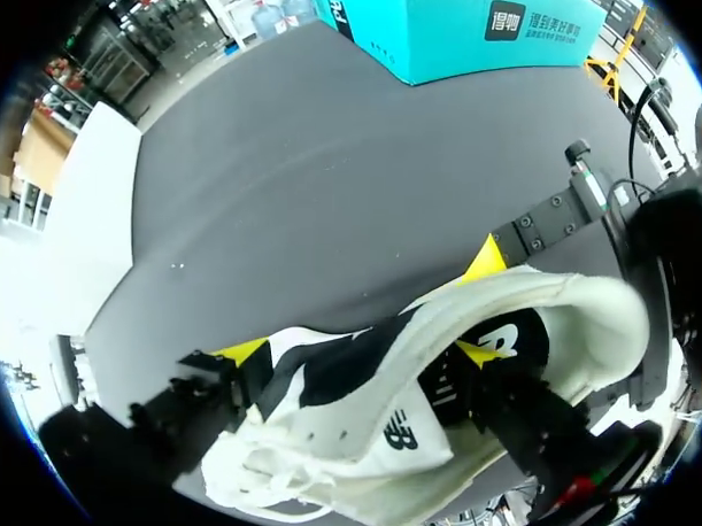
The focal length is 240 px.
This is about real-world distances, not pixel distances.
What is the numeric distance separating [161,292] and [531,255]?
326mm

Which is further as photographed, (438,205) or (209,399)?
(438,205)

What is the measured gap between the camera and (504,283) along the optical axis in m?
0.089

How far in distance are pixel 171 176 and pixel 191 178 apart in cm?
5.1

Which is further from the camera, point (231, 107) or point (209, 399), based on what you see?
point (231, 107)

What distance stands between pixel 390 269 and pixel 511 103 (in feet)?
0.737

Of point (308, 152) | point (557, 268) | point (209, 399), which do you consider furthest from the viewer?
point (308, 152)

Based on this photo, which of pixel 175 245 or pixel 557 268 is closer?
pixel 557 268

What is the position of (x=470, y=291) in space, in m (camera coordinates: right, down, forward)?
(0.051, 0.012, 0.095)

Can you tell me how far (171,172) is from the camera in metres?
0.241

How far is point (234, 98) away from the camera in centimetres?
24.3

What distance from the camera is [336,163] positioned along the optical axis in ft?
0.630

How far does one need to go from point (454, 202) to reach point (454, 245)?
3.4cm

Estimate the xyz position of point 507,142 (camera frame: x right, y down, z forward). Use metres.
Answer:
(0.142, -0.110, 0.167)

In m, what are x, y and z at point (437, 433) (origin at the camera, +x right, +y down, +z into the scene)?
(0.033, 0.067, 0.073)

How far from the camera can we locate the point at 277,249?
188mm

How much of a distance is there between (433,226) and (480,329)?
83 millimetres

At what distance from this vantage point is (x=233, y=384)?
0.217ft

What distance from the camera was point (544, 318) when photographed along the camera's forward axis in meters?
0.104

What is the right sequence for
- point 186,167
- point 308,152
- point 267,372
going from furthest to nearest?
point 186,167
point 308,152
point 267,372

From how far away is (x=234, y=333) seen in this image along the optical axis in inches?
7.25

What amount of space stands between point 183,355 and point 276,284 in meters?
0.140

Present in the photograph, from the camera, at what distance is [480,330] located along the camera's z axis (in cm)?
11.5
